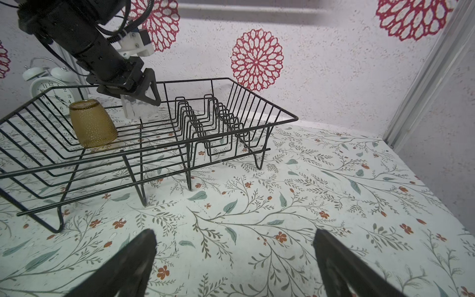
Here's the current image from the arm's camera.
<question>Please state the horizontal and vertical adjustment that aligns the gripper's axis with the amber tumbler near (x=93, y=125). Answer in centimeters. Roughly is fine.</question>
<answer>It's 30 cm left and 3 cm down.</answer>
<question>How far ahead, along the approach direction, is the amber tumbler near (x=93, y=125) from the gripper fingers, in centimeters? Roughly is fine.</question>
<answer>The amber tumbler near (x=93, y=125): 26 cm.</answer>
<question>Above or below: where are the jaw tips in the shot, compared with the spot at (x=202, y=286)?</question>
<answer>In the shot, the jaw tips are above the spot at (x=202, y=286).</answer>
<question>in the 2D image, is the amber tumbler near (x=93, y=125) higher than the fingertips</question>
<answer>Yes.</answer>
